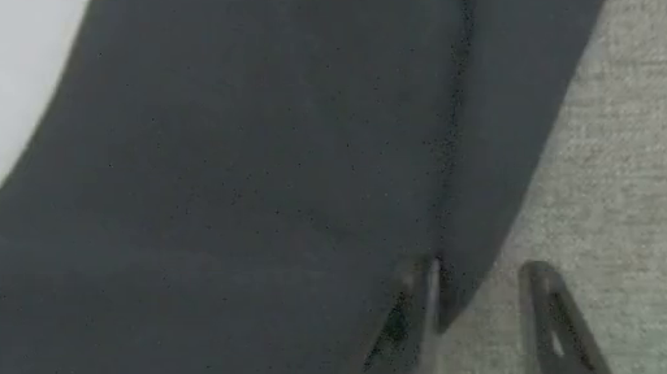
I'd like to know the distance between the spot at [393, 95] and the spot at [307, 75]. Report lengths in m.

0.016 m

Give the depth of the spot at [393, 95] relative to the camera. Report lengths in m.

0.112 m

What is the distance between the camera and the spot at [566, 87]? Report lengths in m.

0.102 m

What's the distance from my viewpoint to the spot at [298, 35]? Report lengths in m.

0.118 m

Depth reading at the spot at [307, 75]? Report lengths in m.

0.117 m

